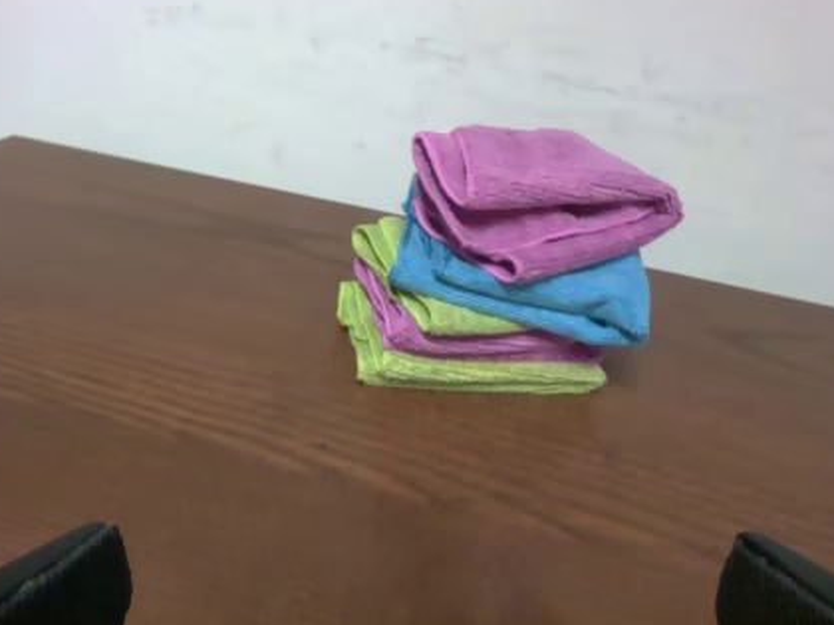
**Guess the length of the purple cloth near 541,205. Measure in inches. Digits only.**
6.3

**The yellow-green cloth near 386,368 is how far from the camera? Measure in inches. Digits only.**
15.4

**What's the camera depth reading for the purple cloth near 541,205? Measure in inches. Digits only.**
14.2

